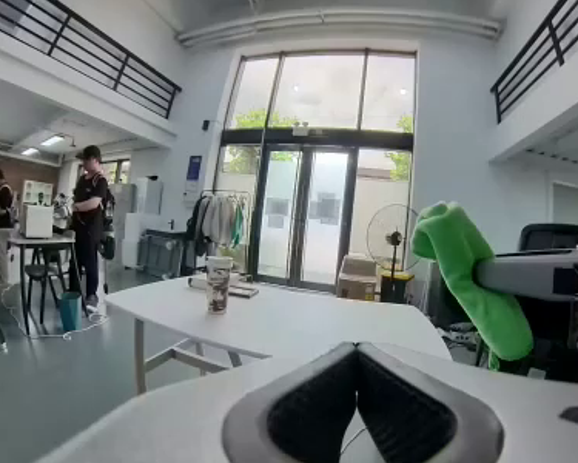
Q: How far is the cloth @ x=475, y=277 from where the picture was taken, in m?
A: 0.15 m.
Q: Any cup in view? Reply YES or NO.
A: YES.
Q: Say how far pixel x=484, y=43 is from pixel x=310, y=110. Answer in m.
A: 3.47 m.
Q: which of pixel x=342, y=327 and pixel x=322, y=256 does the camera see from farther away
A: Pixel x=322, y=256.
